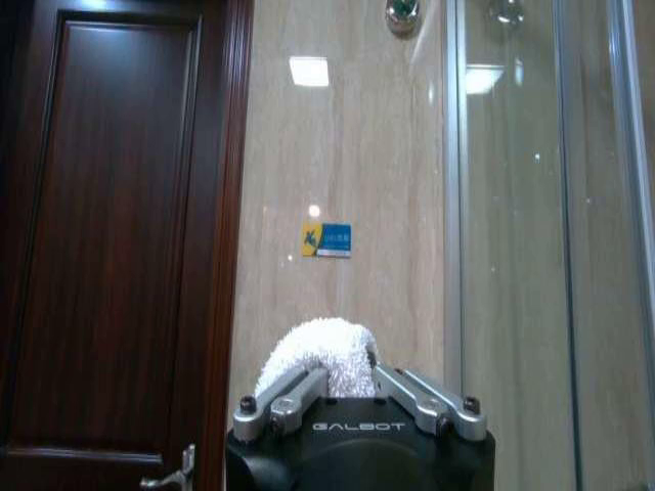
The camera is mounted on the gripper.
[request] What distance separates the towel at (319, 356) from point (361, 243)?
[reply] approximately 67.6 cm
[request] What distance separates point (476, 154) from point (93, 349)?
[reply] approximately 109.8 cm
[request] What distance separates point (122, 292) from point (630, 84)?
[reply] approximately 111.3 cm
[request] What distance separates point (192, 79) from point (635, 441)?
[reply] approximately 112.4 cm
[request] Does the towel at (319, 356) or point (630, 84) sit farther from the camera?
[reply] point (630, 84)
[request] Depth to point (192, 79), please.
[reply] approximately 99.2 cm
